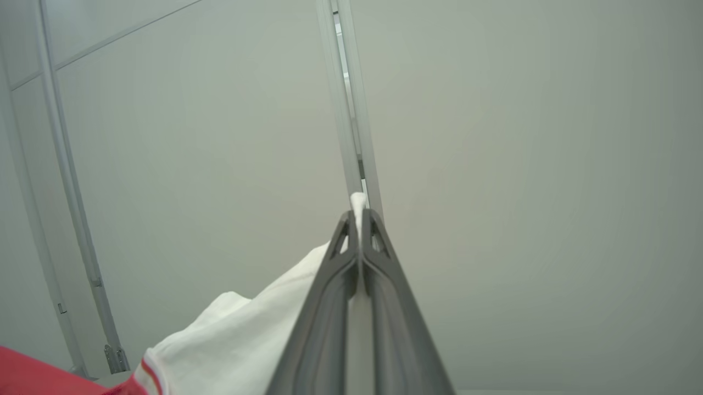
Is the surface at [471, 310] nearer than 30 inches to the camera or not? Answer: yes
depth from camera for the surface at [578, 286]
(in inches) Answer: about 16.9 inches
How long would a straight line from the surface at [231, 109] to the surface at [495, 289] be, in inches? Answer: about 22.9 inches
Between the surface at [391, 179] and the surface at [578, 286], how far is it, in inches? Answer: about 13.8 inches
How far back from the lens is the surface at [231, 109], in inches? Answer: about 20.9 inches
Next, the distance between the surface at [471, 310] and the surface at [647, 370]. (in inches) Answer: about 12.4 inches
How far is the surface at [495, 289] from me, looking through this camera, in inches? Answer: about 17.3 inches
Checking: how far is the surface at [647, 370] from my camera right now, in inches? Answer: about 16.6 inches
